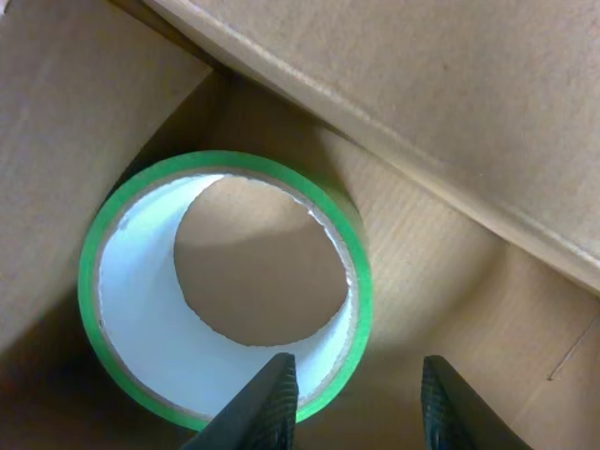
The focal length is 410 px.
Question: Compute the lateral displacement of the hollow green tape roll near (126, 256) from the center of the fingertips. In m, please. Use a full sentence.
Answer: Laterally, the hollow green tape roll near (126, 256) lies away from the gripper tips by 0.079 meters to the left.

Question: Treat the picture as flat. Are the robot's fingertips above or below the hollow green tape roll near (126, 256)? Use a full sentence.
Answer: The robot's fingertips appear below the hollow green tape roll near (126, 256) in the picture.

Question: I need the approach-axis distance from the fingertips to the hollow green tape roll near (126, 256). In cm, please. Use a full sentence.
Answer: The hollow green tape roll near (126, 256) lies ahead of the gripper tips, along the gripper axis, by 4.7 centimeters.

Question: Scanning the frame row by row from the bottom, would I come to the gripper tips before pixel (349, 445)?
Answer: No.

